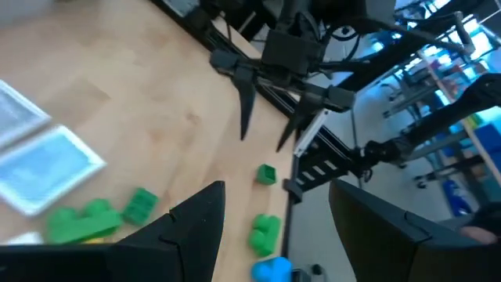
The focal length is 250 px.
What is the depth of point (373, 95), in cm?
484.9
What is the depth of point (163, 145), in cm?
40.0
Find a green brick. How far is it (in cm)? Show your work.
Position in the image: (138, 211)
Edge pixels: (131, 223), (149, 192)
Apparent size = √((149 − 131)² + (223 − 192)²) = 36 px
Physical size ≈ 4.3 cm
Distance from the camera = focal length × physical size / apparent size = 250 × 4.3 / 36 = 29.9 cm
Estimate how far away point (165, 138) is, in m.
0.409
